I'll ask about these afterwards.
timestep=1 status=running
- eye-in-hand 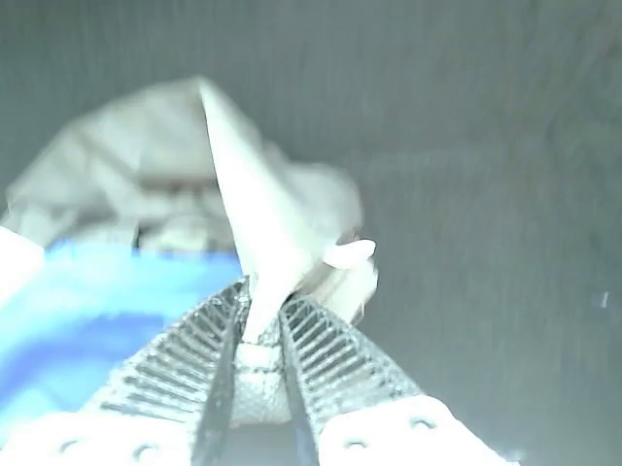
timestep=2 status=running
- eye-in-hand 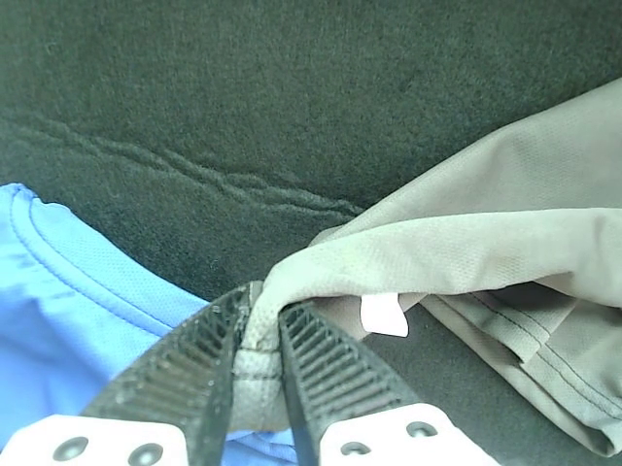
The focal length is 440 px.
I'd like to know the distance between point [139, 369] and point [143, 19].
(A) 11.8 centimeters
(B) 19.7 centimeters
(B) 19.7 centimeters
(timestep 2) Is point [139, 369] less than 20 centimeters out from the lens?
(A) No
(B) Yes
(B) Yes
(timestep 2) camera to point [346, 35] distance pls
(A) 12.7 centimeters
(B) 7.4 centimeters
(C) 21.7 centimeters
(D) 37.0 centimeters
(C) 21.7 centimeters
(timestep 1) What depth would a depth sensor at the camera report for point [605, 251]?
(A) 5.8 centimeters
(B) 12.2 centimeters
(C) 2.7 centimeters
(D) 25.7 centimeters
(D) 25.7 centimeters
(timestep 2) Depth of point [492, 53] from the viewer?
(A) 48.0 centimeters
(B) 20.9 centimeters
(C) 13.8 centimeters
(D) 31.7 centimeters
(B) 20.9 centimeters
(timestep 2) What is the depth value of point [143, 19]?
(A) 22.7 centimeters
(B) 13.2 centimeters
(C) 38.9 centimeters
(A) 22.7 centimeters
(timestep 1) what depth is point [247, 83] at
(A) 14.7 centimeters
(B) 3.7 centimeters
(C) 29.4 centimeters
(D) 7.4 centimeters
(C) 29.4 centimeters
